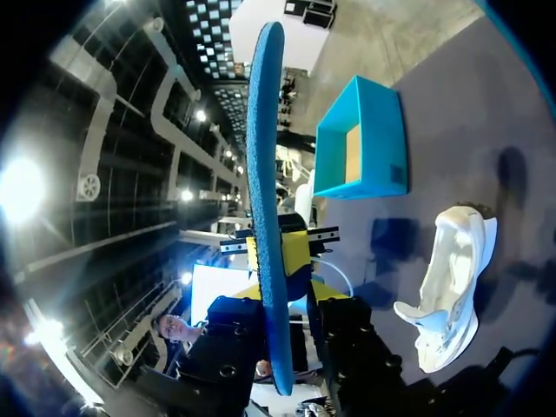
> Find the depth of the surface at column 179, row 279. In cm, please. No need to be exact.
567 cm.
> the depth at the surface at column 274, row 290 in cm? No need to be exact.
7 cm.
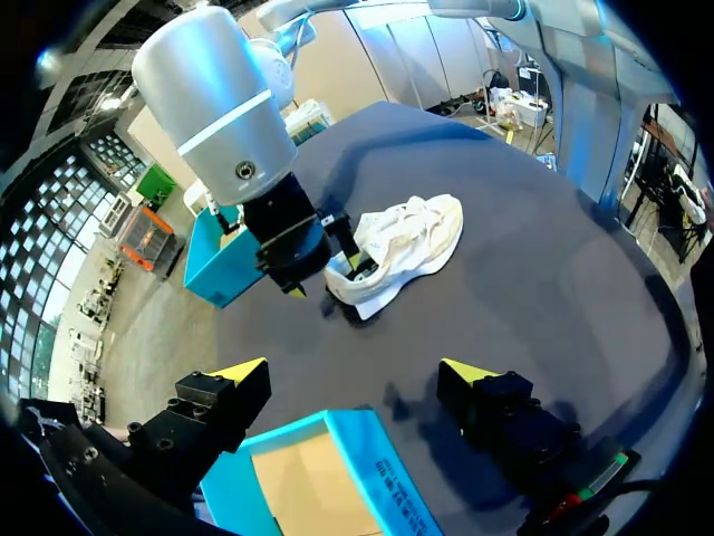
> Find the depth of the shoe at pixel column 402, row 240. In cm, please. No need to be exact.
34 cm.
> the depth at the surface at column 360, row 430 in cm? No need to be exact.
24 cm.
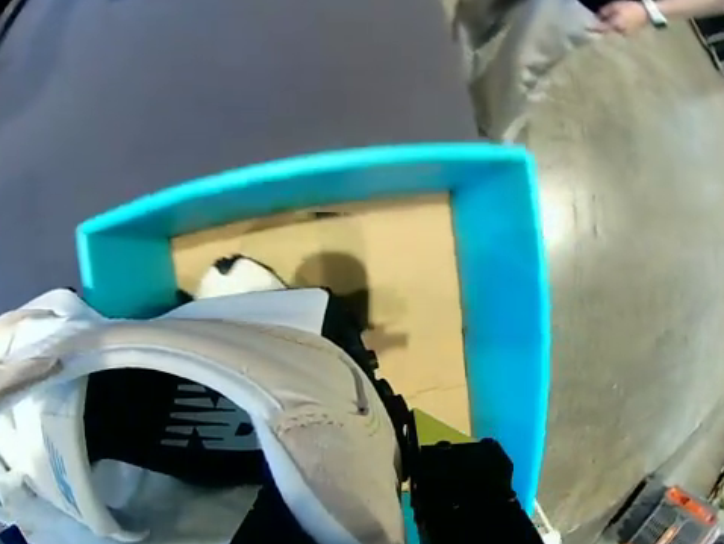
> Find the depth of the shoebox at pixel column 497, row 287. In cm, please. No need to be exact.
24 cm.
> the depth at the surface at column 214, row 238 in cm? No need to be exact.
28 cm.
